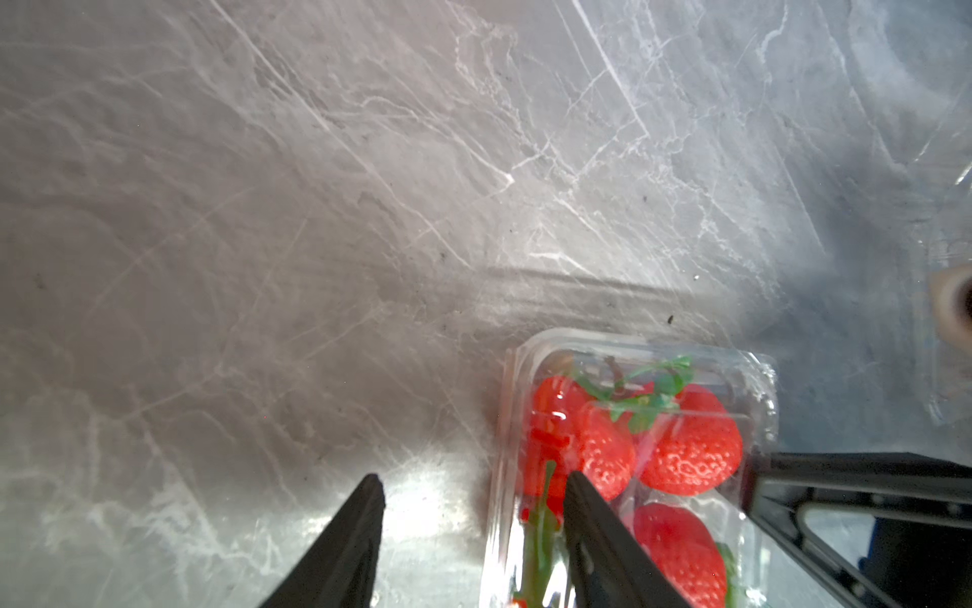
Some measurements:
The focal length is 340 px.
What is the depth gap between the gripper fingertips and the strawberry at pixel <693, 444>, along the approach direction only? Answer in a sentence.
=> Along where the gripper points, the separation between its tips and the strawberry at pixel <693, 444> is 2.9 centimeters.
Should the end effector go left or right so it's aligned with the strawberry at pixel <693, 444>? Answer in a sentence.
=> With respect to the fingers, the strawberry at pixel <693, 444> is located on the right.
